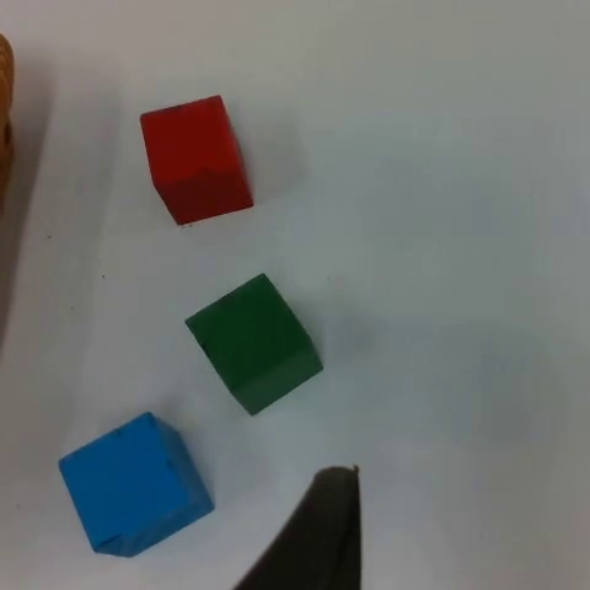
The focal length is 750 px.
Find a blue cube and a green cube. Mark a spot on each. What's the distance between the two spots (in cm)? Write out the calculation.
Blue cube: pixel (135, 486), depth ≈ 36.3 cm
Green cube: pixel (258, 347), depth ≈ 38.6 cm
Difference across the image ≈ 8.6 cm
Depth difference = 38.6 − 36.3 = 2.3 cm
Distance = √(difference across the image² + depth difference²) = √(8.6² + 2.3²) = 8.9 cm
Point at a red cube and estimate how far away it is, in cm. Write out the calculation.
Pixel: (198, 172)
Edge pixels: (180, 106), (209, 217)
Size in the image = √((209 − 180)² + (217 − 106)²) = 115 px
True size ≈ 6.7 cm
Depth = focal length × true size / size in the image = 750 × 6.7 / 115 = 43.7 cm
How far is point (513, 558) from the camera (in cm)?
39.0
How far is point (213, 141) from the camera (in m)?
0.435
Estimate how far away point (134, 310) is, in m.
0.450
